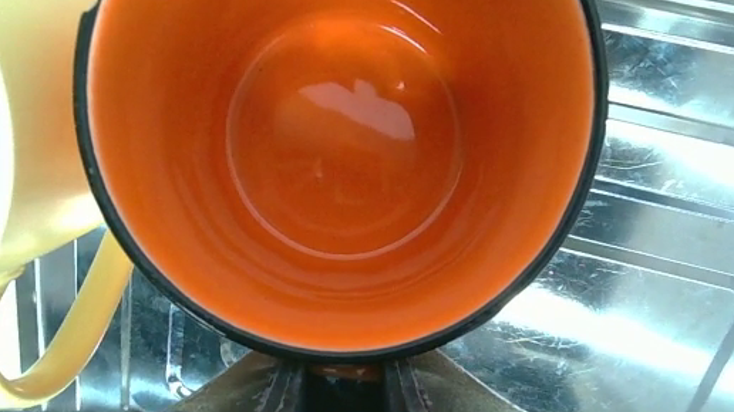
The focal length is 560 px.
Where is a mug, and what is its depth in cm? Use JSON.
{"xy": [342, 98], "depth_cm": 12.9}
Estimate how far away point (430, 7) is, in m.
0.109
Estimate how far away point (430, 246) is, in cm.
12.1
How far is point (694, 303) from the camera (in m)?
0.181
